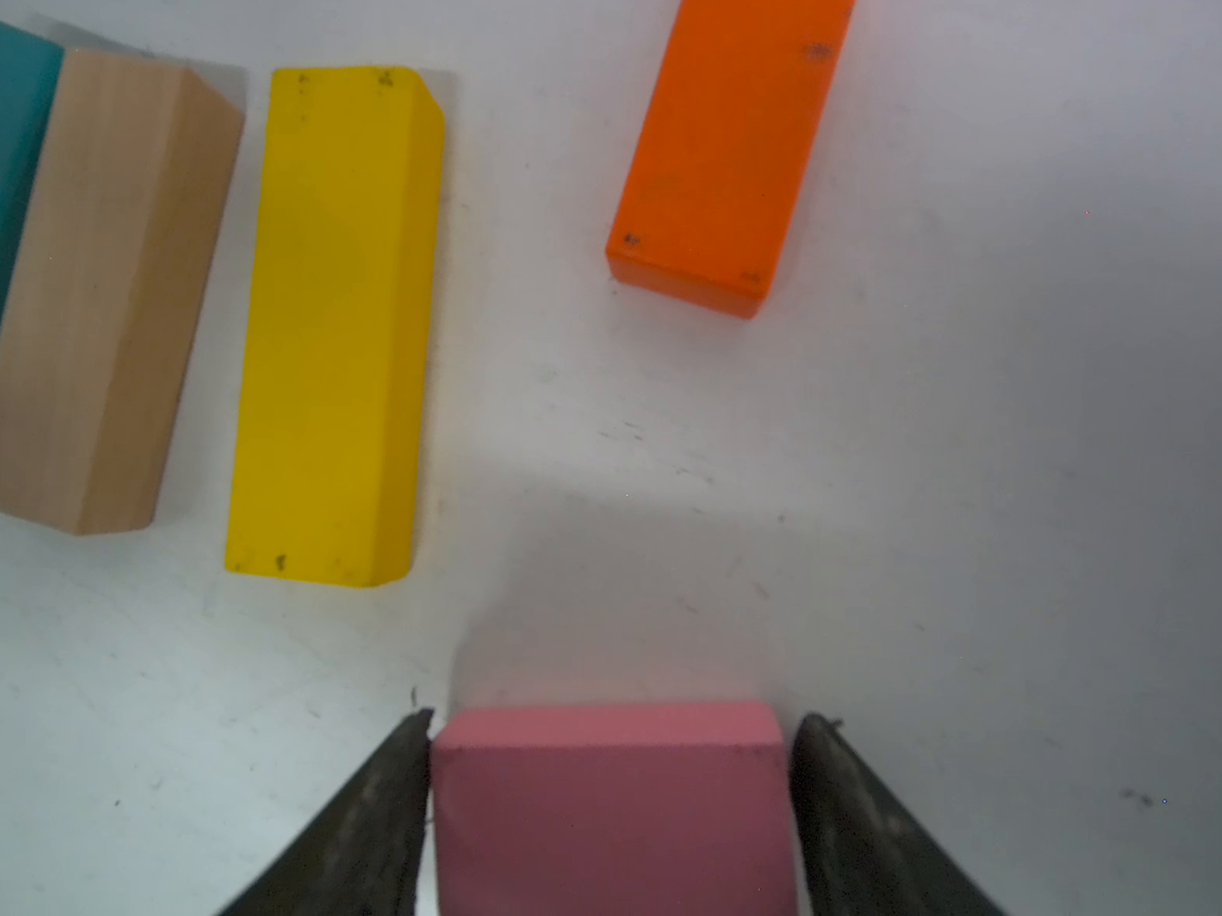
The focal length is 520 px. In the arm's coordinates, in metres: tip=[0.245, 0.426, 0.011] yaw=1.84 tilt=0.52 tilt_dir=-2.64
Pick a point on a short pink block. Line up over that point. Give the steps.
Short pink block: at (604, 810)
Where the gripper would land: (623, 750)
Gap right in the image ≈ -0.001 m
Gap up in the image ≈ -0.002 m
Image right, in the arm's axes = (cos(yaw), sin(yaw)) = (cos(1.84), sin(1.84)) = (-0.266, 0.964)
Image up, in the arm's axes = (-sin(yaw), cos(yaw)) = (-0.964, -0.266)
Move = gap right × image right + gap up × image up = -0.001 × (-0.266, 0.964) + (-0.002) × (-0.964, -0.266) = (0.002, 0.000) m
New position = tip + move = (0.245, 0.426) + (0.002, 0.000) = (0.247, 0.426) m
Length of the move = √(0.002² + 0.000²) = 0.002 m
Already lined up (within 0.02 m)? 0.002 < 0.02, so yes
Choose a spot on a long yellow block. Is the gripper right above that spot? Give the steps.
Long yellow block: at (351, 181)
Where the gripper would land: (623, 750)
Gap right in the image ≈ -0.048 m
Gap up in the image ≈ 0.095 m
Image right, in the arm's axes = (cos(yaw), sin(yaw)) = (cos(1.84), sin(1.84)) = (-0.266, 0.964)
Image up, in the arm's axes = (-sin(yaw), cos(yaw)) = (-0.964, -0.266)
Move = gap right × image right + gap up × image up = -0.048 × (-0.266, 0.964) + 0.095 × (-0.964, -0.266) = (-0.079, -0.072) m
New position = tip + move = (0.245, 0.426) + (-0.079, -0.072) = (0.166, 0.354) m
Length of the move = √((-0.079)² + (-0.072)²) = 0.107 m
Lined up (within 0.02 m)? 0.107 ≥ 0.02, so no
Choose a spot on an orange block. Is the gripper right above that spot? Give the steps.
Orange block: at (754, 38)
Where the gripper would land: (623, 750)
Gap right in the image ≈ 0.022 m
Gap up in the image ≈ 0.113 m
Image right, in the arm's axes = (cos(yaw), sin(yaw)) = (cos(1.84), sin(1.84)) = (-0.266, 0.964)
Image up, in the arm's axes = (-sin(yaw), cos(yaw)) = (-0.964, -0.266)
Move = gap right × image right + gap up × image up = 0.022 × (-0.266, 0.964) + 0.113 × (-0.964, -0.266) = (-0.115, -0.009) m
New position = tip + move = (0.245, 0.426) + (-0.115, -0.009) = (0.130, 0.417) m
Length of the move = √((-0.115)² + (-0.009)²) = 0.115 m
Lined up (within 0.02 m)? 0.115 ≥ 0.02, so no
